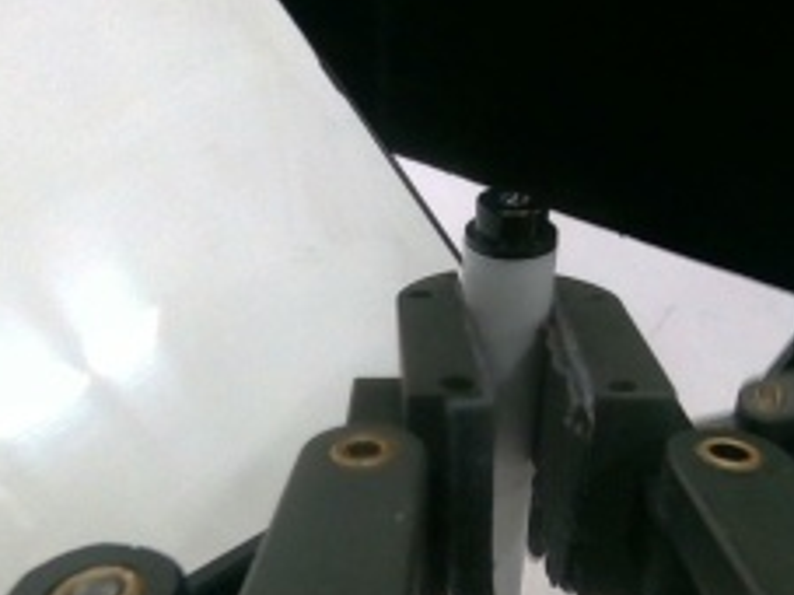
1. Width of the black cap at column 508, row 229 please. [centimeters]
1.1 cm
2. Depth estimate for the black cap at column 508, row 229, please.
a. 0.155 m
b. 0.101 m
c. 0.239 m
b. 0.101 m
